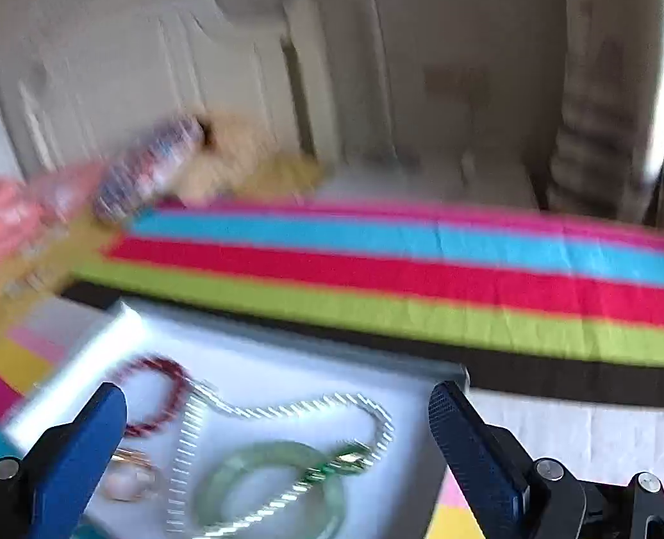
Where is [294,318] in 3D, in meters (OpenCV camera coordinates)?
(-0.031, 0.042, 0.333)

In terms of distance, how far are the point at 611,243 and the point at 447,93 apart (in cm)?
73.8

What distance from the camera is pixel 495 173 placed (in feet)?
2.956

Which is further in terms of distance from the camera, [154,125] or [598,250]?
[154,125]

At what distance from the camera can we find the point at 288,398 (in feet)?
0.835

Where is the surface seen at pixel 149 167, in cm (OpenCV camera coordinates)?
(-43.0, -25.0, 85.7)

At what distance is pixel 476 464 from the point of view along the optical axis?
3.15 inches

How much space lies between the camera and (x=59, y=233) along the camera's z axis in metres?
1.032

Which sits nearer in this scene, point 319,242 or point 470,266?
point 470,266

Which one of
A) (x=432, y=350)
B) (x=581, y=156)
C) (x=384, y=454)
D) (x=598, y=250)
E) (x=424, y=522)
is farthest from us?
(x=581, y=156)

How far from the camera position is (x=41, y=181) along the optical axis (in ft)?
4.465

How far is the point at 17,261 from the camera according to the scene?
0.921 m

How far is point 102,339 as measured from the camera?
0.297 m

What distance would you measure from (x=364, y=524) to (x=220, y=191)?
0.923 meters

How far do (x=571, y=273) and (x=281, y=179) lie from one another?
799 mm

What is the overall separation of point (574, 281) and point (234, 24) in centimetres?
109.9

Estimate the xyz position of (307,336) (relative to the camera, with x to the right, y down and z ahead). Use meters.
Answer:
(-0.019, 0.053, 0.313)

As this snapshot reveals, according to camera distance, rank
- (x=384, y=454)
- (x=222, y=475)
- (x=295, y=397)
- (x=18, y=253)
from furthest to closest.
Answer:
(x=18, y=253)
(x=295, y=397)
(x=384, y=454)
(x=222, y=475)

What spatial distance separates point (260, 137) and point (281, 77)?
19.3cm

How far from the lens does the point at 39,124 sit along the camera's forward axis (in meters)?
1.471

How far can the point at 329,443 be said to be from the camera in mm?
223

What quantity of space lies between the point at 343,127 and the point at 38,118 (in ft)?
5.026
